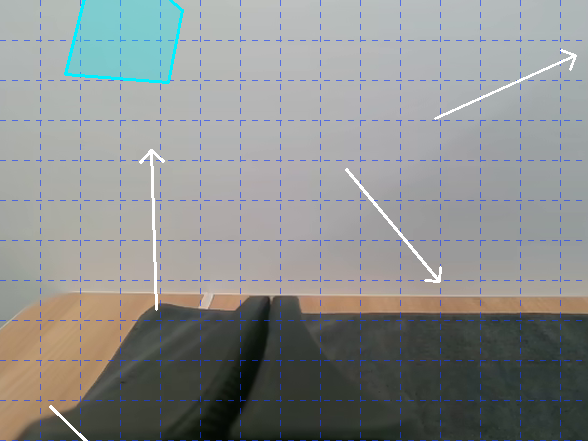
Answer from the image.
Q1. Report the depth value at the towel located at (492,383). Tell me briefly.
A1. That's 14.8 inches.

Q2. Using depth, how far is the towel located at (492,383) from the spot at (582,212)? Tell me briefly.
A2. Around 9.2 inches.

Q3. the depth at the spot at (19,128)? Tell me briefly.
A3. Around 18.4 inches.

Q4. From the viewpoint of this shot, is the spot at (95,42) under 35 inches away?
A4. yes

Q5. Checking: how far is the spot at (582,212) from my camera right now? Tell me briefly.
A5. It's about 18.1 inches away.

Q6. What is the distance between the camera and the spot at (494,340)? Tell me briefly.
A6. Roughly 17.0 inches from the viewpoint.

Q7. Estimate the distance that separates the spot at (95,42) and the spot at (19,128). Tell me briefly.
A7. About 5.3 inches.

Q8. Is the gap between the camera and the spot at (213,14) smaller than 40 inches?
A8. yes

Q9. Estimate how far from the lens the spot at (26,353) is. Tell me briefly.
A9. It's about 17.5 inches away.

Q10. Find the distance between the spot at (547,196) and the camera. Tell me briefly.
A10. Its depth is about 17.9 inches.

